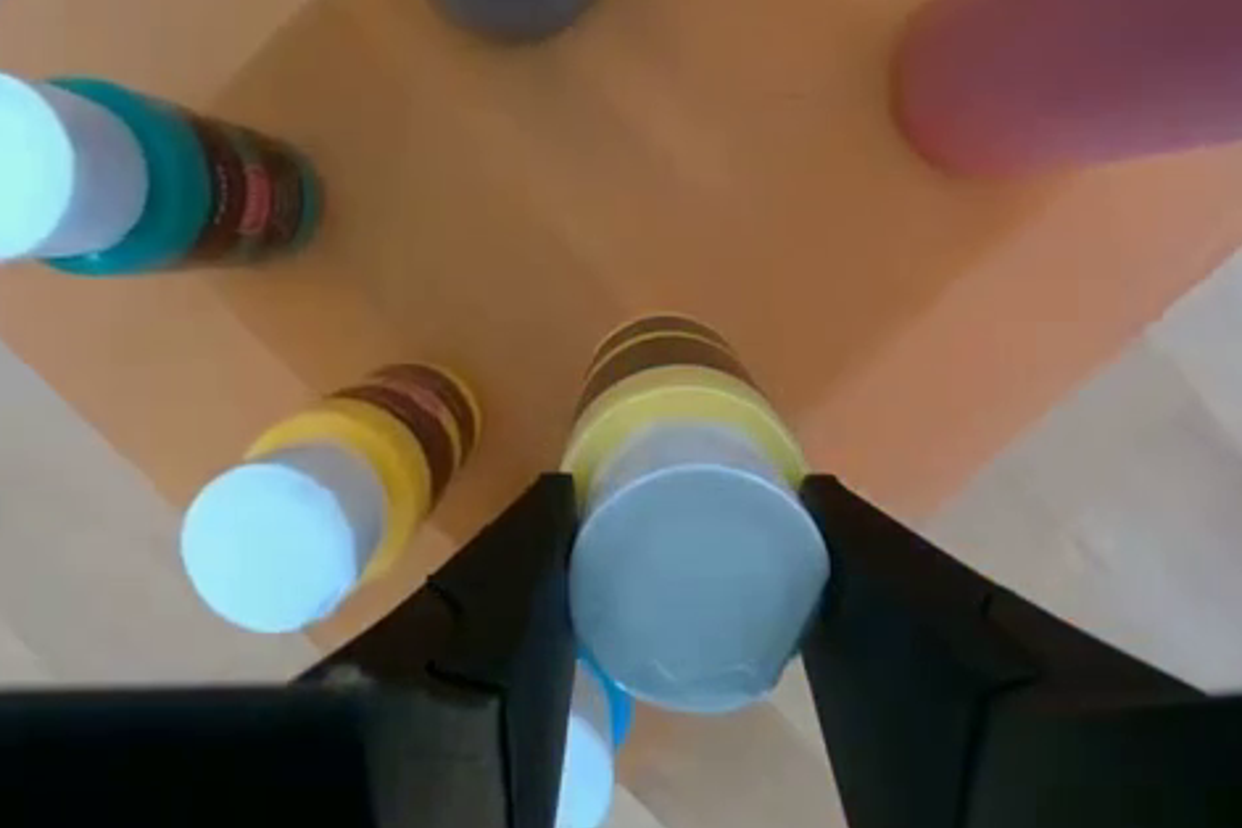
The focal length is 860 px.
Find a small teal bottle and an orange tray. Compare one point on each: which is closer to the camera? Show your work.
Small teal bottle: at (61, 172), depth ≈ 12.3 cm
Orange tray: at (657, 162), depth ≈ 22.0 cm
Comparison: 12.3 < 22.0
Closer: small teal bottle
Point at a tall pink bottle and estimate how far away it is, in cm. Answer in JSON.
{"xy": [1174, 22], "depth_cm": 11.2}
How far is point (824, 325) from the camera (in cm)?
22.6
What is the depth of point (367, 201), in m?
0.22
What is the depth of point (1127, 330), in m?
0.23
